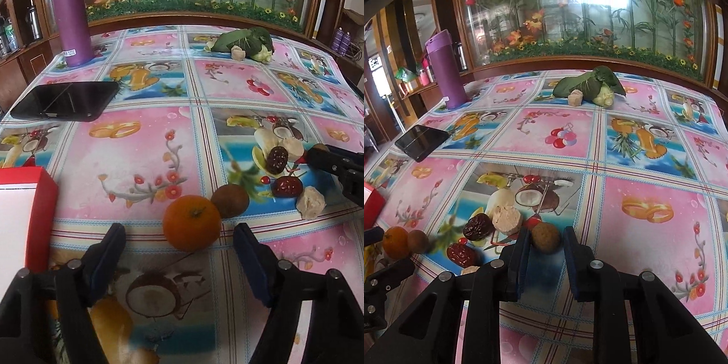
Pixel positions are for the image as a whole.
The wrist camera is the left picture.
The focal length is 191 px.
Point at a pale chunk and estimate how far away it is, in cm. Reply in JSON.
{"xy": [238, 54], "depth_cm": 28.9}
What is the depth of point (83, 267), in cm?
7.0
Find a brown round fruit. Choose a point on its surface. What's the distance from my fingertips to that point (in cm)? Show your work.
Where the fingertips would meet: pixel (178, 225), depth ≈ 13.1 cm
Brown round fruit: pixel (230, 200), depth ≈ 11.8 cm
Ahead = object depth - fingertip depth = 11.8 - 13.1 = -1.3 cm
Right of the fingertips ≈ 3.3 cm
Down from the fingertips ≈ -1.9 cm
Total distance = √(ahead² + right² + down²) = √((-1.3)² + 3.3² + (-1.9)²) = 4.0 cm
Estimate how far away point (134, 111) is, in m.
0.198
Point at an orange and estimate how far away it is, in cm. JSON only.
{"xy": [191, 221], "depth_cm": 10.0}
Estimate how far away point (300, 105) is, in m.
0.223
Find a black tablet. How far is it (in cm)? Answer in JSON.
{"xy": [67, 101], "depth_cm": 20.0}
